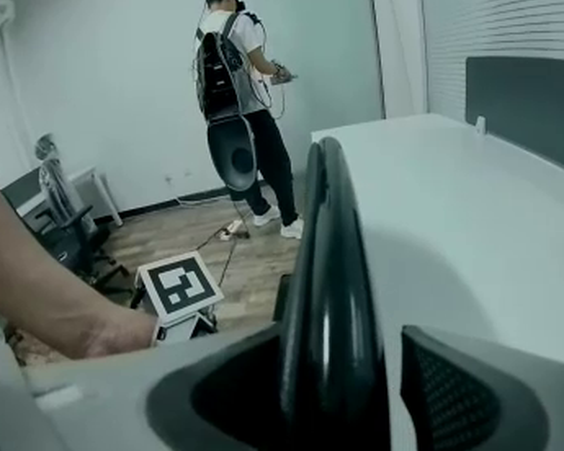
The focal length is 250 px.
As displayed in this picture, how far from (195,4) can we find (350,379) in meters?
2.75

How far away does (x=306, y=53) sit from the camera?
1.77 m

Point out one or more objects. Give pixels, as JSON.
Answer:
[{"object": "backpack", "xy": [236, 100]}]

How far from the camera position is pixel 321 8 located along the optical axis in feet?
5.13

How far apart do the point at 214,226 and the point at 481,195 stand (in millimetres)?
2066

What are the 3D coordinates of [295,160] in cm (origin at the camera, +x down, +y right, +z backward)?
(-61.3, 11.1, -230.4)

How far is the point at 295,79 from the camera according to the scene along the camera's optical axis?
6.244 ft

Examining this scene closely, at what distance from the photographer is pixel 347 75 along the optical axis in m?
1.82

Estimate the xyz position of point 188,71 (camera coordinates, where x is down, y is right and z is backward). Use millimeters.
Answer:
(-1398, -933, -2069)

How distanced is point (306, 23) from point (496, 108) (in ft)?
5.93

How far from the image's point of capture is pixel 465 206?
0.35 meters

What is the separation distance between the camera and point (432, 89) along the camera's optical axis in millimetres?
891

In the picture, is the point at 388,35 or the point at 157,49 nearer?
the point at 388,35

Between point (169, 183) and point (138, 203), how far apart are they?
1.701 ft

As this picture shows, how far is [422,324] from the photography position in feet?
0.74

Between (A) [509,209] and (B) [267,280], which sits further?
(B) [267,280]

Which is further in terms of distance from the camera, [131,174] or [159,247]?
[131,174]

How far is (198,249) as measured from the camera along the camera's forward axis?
6.434ft
